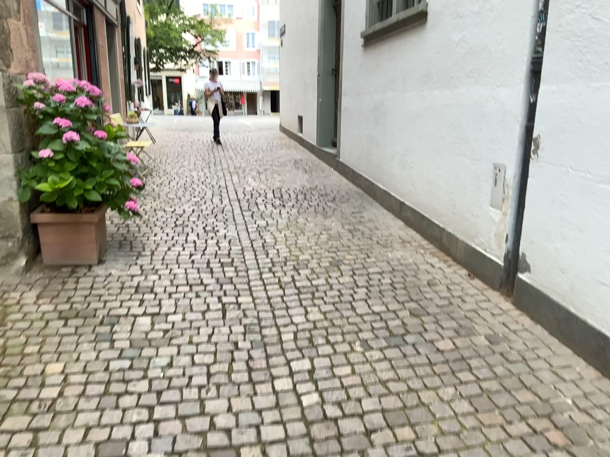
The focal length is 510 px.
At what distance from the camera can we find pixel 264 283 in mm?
3529

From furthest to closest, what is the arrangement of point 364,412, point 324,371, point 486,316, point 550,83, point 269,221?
point 269,221 → point 486,316 → point 550,83 → point 324,371 → point 364,412

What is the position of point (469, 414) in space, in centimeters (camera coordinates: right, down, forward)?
(72, 79, 214)

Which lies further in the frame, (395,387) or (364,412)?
(395,387)

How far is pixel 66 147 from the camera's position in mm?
3383

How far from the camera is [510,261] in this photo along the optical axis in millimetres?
3113

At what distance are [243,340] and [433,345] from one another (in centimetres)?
103

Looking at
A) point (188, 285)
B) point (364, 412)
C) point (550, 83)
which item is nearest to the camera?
point (364, 412)

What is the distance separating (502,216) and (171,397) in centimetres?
223

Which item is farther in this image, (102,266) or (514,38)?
(102,266)

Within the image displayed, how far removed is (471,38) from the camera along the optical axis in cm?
351

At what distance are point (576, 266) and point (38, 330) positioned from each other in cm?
286

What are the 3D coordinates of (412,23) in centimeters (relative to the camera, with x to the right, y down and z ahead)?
(101, -184, 454)

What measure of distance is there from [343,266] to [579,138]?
182cm

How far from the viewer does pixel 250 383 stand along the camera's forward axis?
7.85ft

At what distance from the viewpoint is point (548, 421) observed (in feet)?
6.83

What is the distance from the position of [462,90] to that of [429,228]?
118 cm

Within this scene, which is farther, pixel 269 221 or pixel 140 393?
pixel 269 221

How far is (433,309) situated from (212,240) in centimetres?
210

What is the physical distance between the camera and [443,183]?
4059mm

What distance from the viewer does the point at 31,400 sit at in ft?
7.24

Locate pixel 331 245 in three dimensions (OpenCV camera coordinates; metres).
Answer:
(0.26, 0.14, 4.26)

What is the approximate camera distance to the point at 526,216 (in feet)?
9.79
